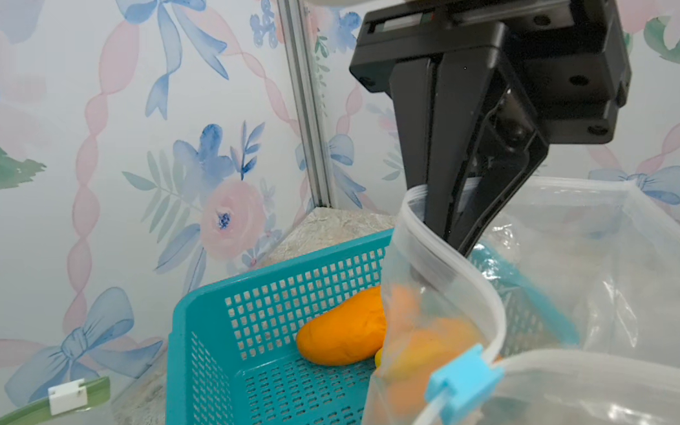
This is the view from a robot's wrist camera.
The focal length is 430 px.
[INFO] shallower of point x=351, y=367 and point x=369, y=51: point x=369, y=51
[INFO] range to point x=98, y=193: 52.6 cm
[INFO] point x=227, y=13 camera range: 66.9 cm
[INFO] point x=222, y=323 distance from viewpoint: 52.3 cm
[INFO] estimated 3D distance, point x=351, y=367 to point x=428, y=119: 41.7 cm
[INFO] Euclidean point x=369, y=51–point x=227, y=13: 56.2 cm
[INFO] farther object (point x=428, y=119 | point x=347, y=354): point x=347, y=354
